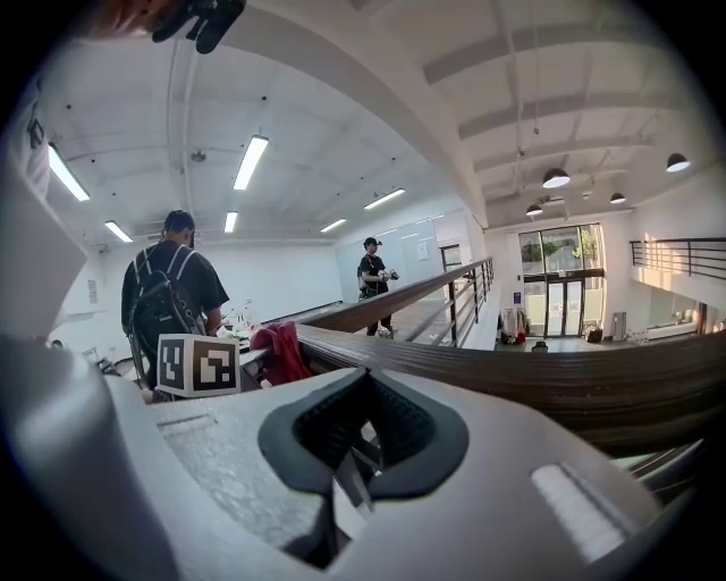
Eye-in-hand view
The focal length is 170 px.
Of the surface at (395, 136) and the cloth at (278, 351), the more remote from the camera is the surface at (395, 136).
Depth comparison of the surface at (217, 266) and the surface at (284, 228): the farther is the surface at (284, 228).
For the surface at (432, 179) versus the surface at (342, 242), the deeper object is the surface at (342, 242).
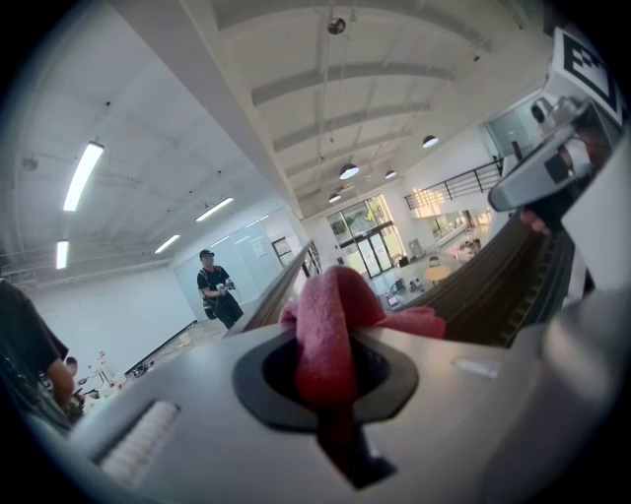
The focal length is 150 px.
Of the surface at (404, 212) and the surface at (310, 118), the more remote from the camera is the surface at (404, 212).
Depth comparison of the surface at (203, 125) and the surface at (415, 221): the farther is the surface at (415, 221).
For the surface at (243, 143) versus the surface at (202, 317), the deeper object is the surface at (202, 317).
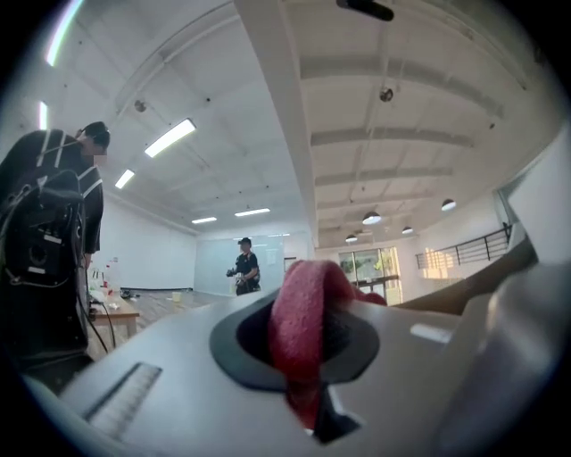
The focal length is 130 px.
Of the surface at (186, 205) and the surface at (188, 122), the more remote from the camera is the surface at (186, 205).
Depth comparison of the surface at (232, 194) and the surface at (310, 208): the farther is the surface at (232, 194).
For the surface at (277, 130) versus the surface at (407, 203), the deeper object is the surface at (407, 203).
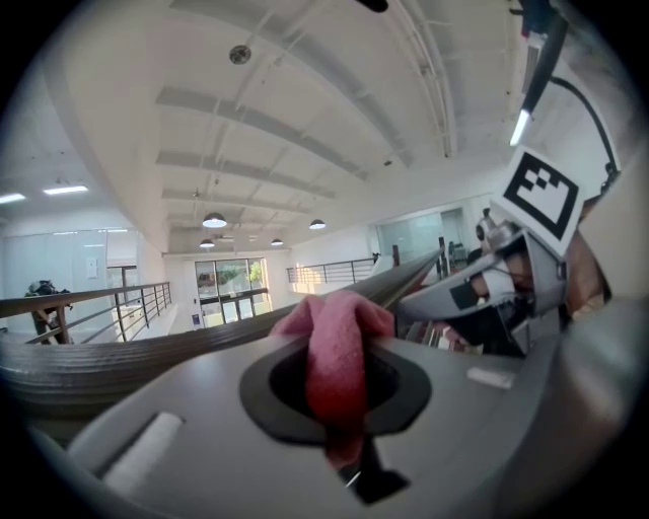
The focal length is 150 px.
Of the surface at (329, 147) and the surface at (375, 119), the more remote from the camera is the surface at (329, 147).
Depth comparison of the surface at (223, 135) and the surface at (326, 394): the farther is the surface at (223, 135).
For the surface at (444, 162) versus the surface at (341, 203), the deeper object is the surface at (341, 203).
